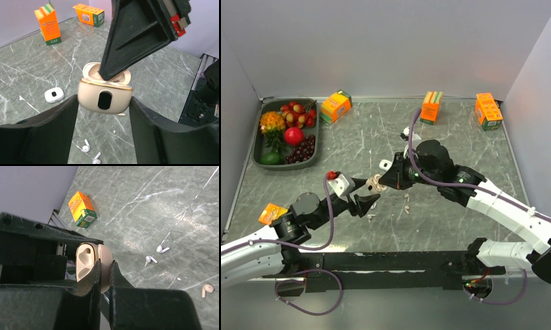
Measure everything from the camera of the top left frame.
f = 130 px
the small white case located at <54, 95> distance (gripper tips) ... 28.7 cm
